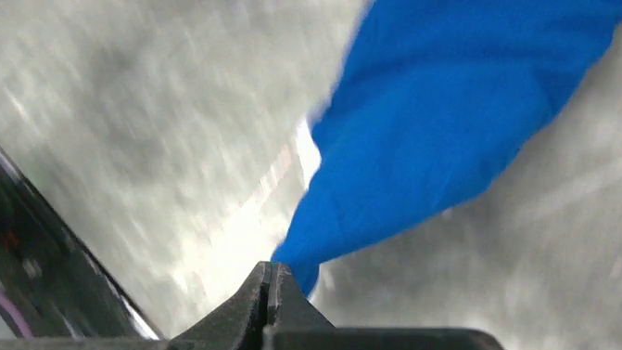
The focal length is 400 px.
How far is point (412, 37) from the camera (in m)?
0.26
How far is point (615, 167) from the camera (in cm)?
23.0
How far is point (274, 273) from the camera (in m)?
0.13
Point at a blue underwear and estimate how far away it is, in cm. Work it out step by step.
Location: (437, 129)
Endpoints: (355, 33), (500, 172)
Span in pixels = sqrt((500 - 355)**2 + (172 - 33)**2) = 201 px
True span ~ 13.2 cm
Depth = focal length * true span / span in pixels = 400 * 13.2 / 201 = 26.3 cm
